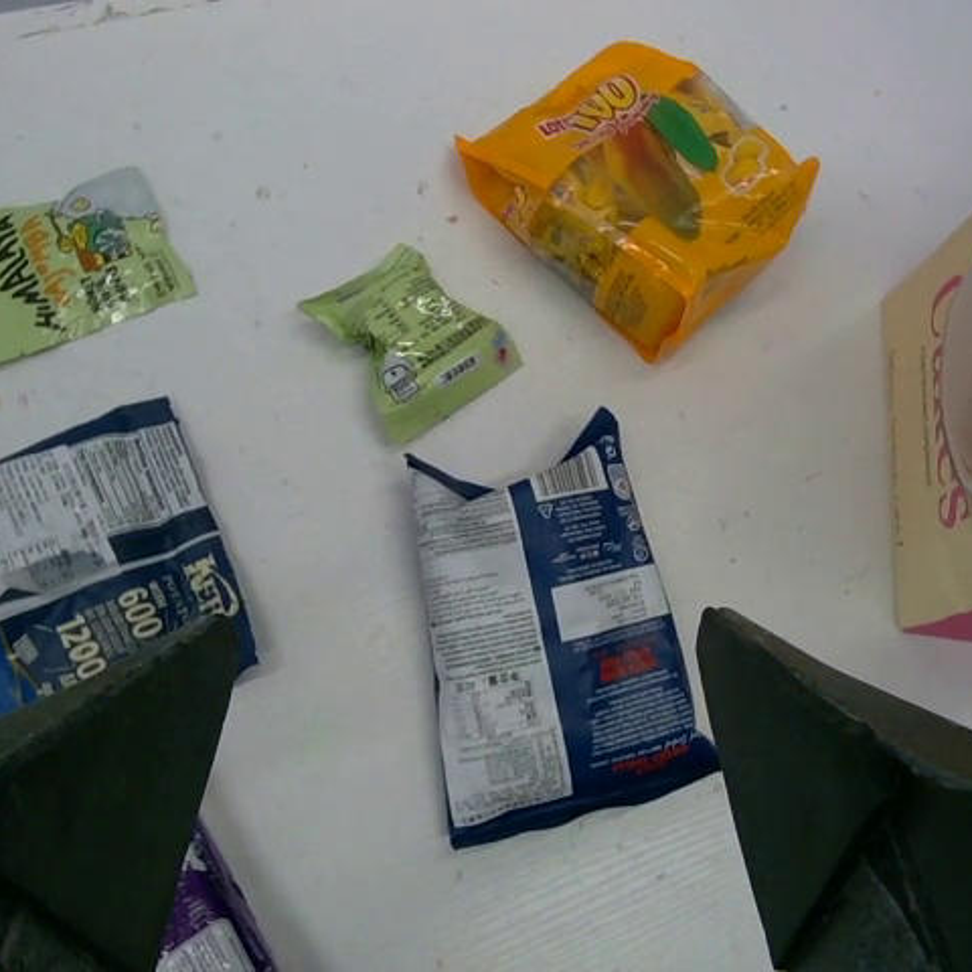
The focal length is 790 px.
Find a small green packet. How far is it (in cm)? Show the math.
Position in the image: (438, 353)
Edge pixels: (368, 272), (463, 406)
Size in the image = sqrt((463 - 368)^2 + (406 - 272)^2) = 164 px
True size: about 8.7 cm
Distance = focal length * true size / size in the image = 790 * 8.7 / 164 = 41.9 cm
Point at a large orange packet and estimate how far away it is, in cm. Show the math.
Position in the image: (634, 177)
Edge pixels: (552, 92), (751, 278)
Size in the image = sqrt((751 - 552)^2 + (278 - 92)^2) = 272 px
True size: about 15.8 cm
Distance = focal length * true size / size in the image = 790 * 15.8 / 272 = 45.9 cm
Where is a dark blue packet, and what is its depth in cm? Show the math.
Position in the image: (563, 693)
Edge pixels: (507, 486), (587, 811)
Size in the image = sqrt((587 - 507)^2 + (811 - 486)^2) = 335 px
True size: about 15.1 cm
Distance = focal length * true size / size in the image = 790 * 15.1 / 335 = 35.6 cm
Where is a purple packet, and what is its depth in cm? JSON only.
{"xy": [211, 932], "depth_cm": 31.1}
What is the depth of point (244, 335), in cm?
42.0
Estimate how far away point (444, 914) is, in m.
0.352
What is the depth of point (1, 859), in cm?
7.7
